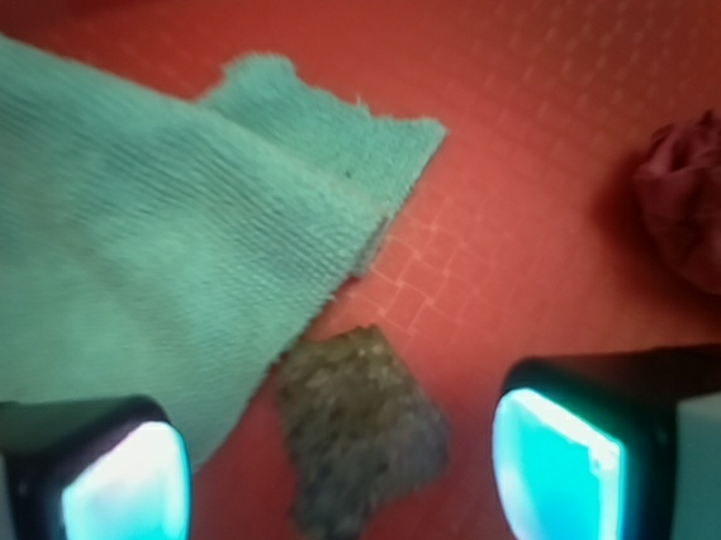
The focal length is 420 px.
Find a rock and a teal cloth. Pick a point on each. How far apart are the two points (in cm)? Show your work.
Rock: pixel (363, 431), depth ≈ 12.7 cm
Teal cloth: pixel (150, 247), depth ≈ 13.2 cm
Offset across the image ≈ 8.8 cm
Depth offset = 13.2 - 12.7 = 0.5 cm
Straight-line distance = sqrt(offset across the image^2 + depth offset^2) = sqrt(8.8^2 + 0.5^2) = 8.8 cm
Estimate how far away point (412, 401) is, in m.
0.128
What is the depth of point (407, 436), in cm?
12.7
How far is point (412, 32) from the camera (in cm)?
14.6
